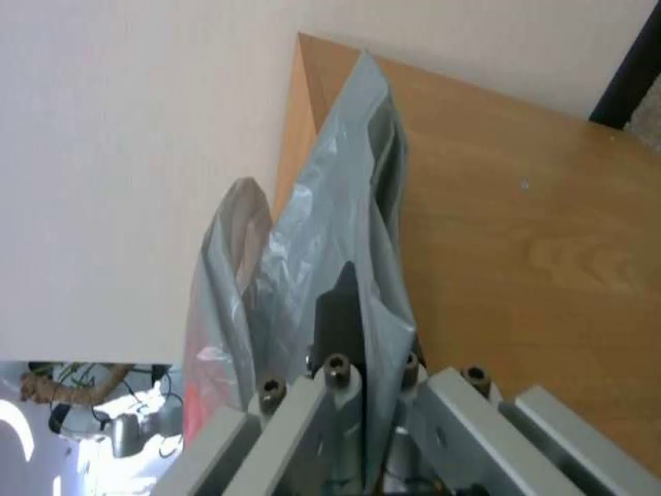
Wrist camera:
Work out how far point [459, 29] is from the bag at pixel [331, 228].
[A] 0.080 metres
[B] 0.321 metres
[C] 0.160 metres
=> B
What's the z-distance of point [459, 29] from the camera?
[A] 0.371 metres
[B] 0.262 metres
[C] 0.185 metres
=> A
Work out how far point [239, 326] is from the camera's viewpoint.
[A] 0.041 metres
[B] 0.151 metres
[C] 0.021 metres
[D] 0.079 metres
=> B
Depth-wise, the bag at pixel [331, 228] or point [222, 176]: which comes first?
[A] point [222, 176]
[B] the bag at pixel [331, 228]
=> B
Depth of point [635, 74] from the viewer?
[A] 0.416 metres
[B] 0.780 metres
[C] 1.462 metres
[D] 0.222 metres
=> A
